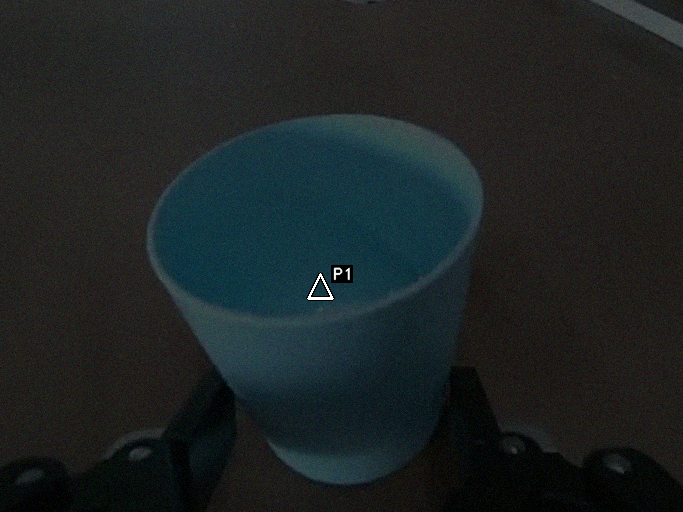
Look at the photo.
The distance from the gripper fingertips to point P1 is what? 3.6cm
